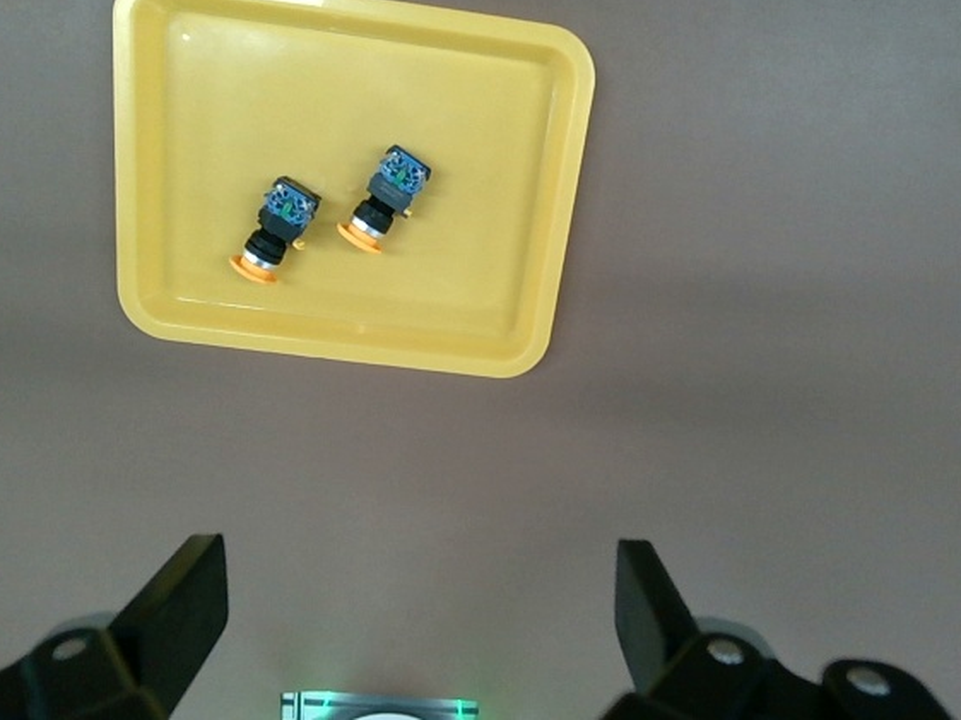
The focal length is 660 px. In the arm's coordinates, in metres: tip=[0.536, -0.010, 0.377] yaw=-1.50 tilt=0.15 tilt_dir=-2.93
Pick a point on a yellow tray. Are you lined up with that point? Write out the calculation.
Yellow tray: pixel (253, 82)
Going straight down, the gripper lands at: (444, 262)
Offset right in the image ≈ -0.138 m
Offset up in the image ≈ 0.137 m
Image right, in the arm's axes = (cos(yaw), sin(yaw)) = (cos(-1.50), sin(-1.50)) = (0.071, -0.997)
Image up, in the arm's axes = (-sin(yaw), cos(yaw)) = (0.997, 0.071)
Move = offset right × image right + offset up × image up = -0.138 × (0.071, -0.997) + 0.137 × (0.997, 0.071) = (0.127, 0.147) m
Goal = tip + move = (0.536, -0.010) + (0.127, 0.147) = (0.663, 0.137) m
Distance to move = √(0.127² + 0.147²) = 0.194 m
Lined up (within 0.02 m)? 0.194 ≥ 0.02, so no
